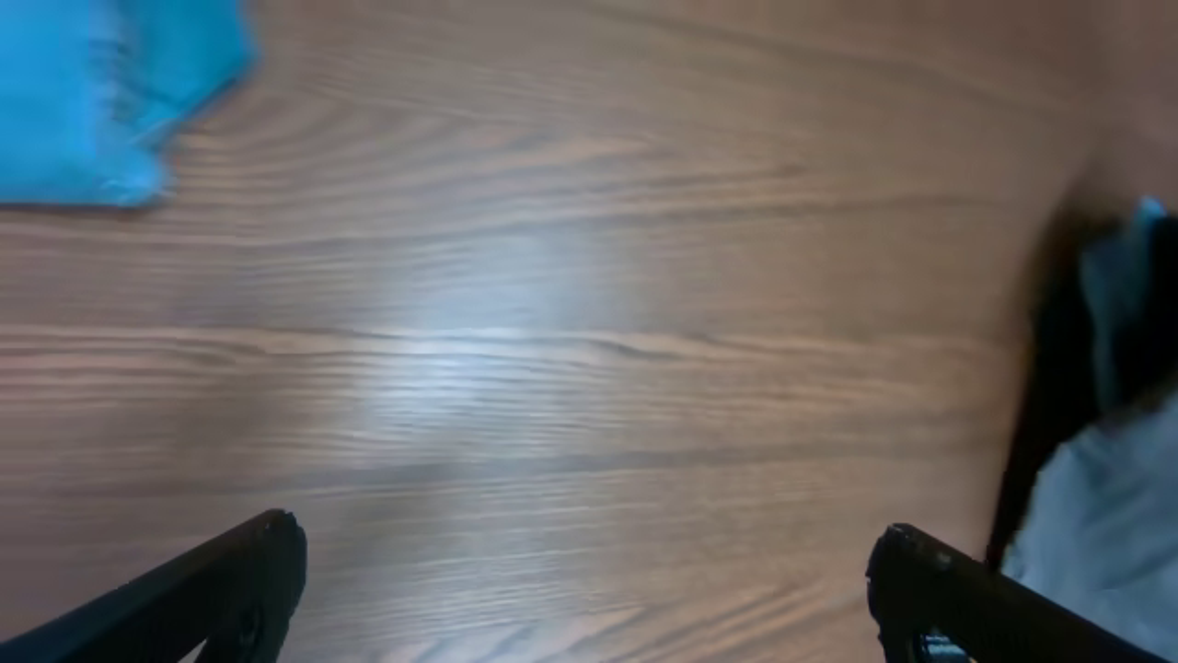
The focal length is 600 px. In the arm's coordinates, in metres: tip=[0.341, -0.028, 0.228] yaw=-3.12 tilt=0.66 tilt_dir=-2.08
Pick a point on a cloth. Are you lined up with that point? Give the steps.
Cloth: at (116, 65)
Going straight down, the gripper lands at: (423, 439)
Gap right in the picture ≈ -0.133 m
Gap up in the picture ≈ 0.158 m
Picture right, in the arm's axes = (cos(yaw), sin(yaw)) = (cos(-3.12), sin(-3.12)) = (-1.000, -0.022)
Picture up, in the arm's axes = (-sin(yaw), cos(yaw)) = (0.022, -1.000)
Move = gap right · picture right + gap up · picture up = -0.133 · (-1.000, -0.022) + 0.158 · (0.022, -1.000) = (0.136, -0.155) m
Goal = tip + move = (0.341, -0.028) + (0.136, -0.155) = (0.477, -0.183) m
Distance to move = √(0.136² + (-0.155)²) = 0.206 m
Lined up (within 0.02 m)? 0.206 ≥ 0.02, so no
